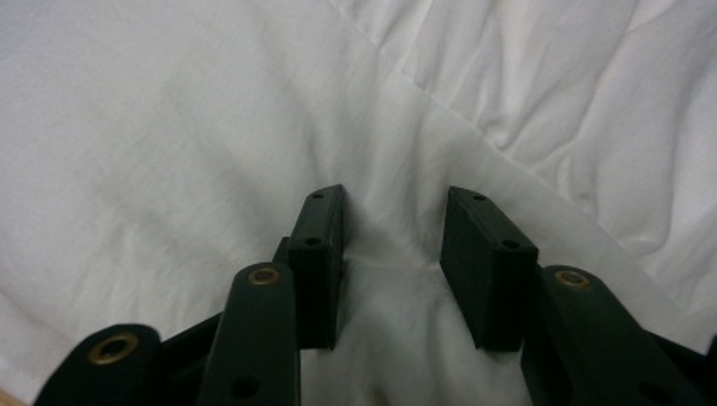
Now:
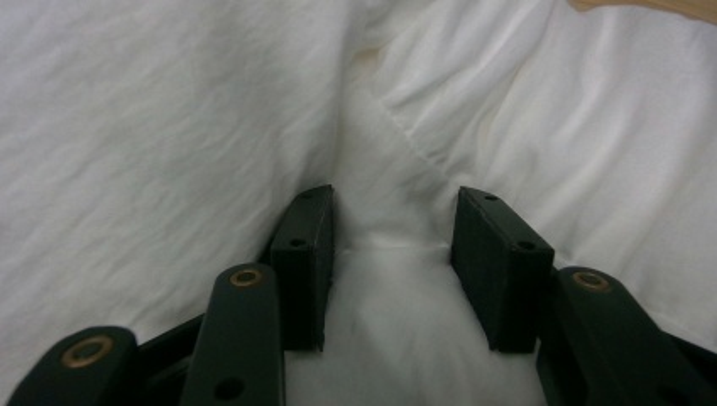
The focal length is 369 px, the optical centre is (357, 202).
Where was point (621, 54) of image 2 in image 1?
out of view
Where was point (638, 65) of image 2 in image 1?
out of view
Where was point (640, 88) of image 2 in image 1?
out of view
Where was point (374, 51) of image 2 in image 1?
out of view
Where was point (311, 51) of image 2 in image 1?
out of view
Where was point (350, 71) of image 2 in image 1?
out of view
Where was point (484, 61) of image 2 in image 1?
out of view
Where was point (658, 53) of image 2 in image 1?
out of view
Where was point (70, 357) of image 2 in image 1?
on the gripper
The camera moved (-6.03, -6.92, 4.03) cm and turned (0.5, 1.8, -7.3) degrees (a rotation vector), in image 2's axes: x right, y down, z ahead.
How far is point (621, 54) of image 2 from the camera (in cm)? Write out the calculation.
In image 1: out of view, so can't triangulate
Depth by eye ≈ 15.6 cm
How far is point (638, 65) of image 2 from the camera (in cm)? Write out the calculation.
In image 1: out of view, so can't triangulate
Depth by eye ≈ 15.3 cm
